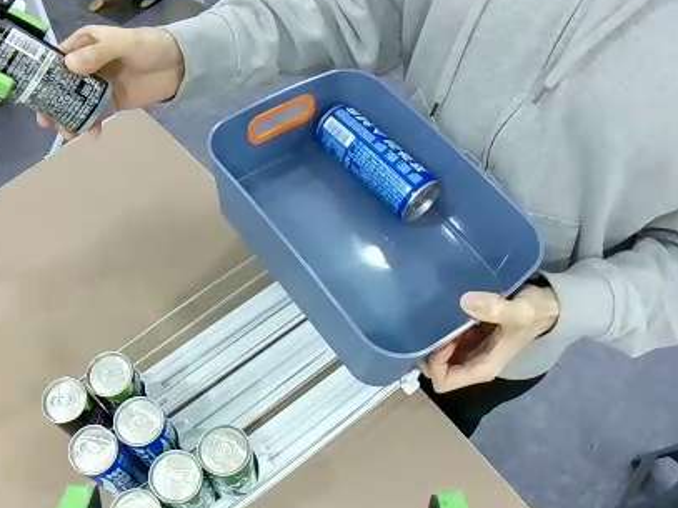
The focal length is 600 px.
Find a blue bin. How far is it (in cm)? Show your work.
Location: (378, 280)
Edges: (275, 94), (464, 327)
Size in the image = √((464 − 275)² + (327 − 94)²) = 300 px
Real size ≈ 28.4 cm
Depth = focal length × real size ÷ size in the image = 600 × 28.4 ÷ 300 = 56.8 cm
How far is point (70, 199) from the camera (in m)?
0.891
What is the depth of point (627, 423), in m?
1.571
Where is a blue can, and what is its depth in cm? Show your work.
Location: (145, 430)
Edges: (123, 443), (164, 415)
Size in the image = √((164 − 123)² + (443 − 415)²) = 50 px
Real size ≈ 5.0 cm
Depth = focal length × real size ÷ size in the image = 600 × 5.0 ÷ 50 = 60.0 cm
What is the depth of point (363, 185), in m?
0.596
